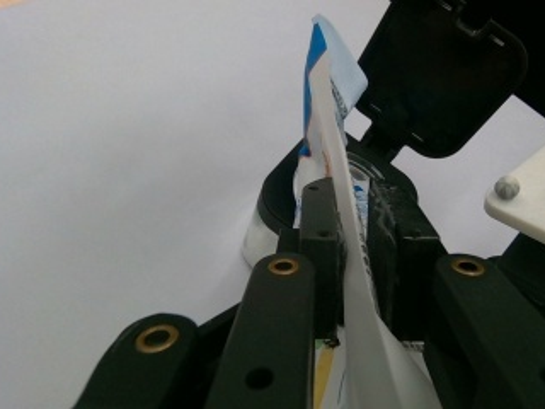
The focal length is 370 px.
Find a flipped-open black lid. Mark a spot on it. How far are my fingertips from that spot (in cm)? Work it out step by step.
Where the fingertips would meet: at (348, 211), depth ~ 11.2 cm
Flipped-open black lid: at (443, 63), depth ~ 18.3 cm
Forward = object depth - fingertip depth = 18.3 - 11.2 = 7.1 cm
Right of the fingertips ~ 5.4 cm
Down from the fingertips ~ -7.2 cm
Straight-line distance = sqrt(forward**2 + right**2 + down**2) = sqrt(7.1**2 + 5.4**2 + (-7.2)**2) = 11.5 cm
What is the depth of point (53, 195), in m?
0.228
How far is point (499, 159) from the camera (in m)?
0.380
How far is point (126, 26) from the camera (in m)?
0.313
